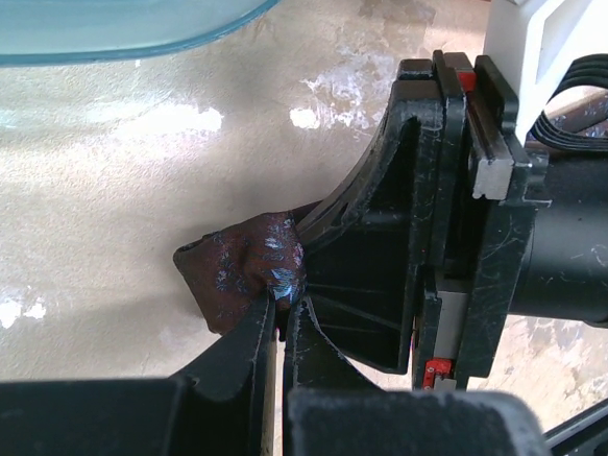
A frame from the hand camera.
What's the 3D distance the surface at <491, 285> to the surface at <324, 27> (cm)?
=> Approx. 15.0 centimeters.
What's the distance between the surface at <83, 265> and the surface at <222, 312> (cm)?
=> Approx. 6.1 centimeters.
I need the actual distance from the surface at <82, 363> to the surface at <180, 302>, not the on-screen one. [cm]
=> Approx. 4.5 centimeters.
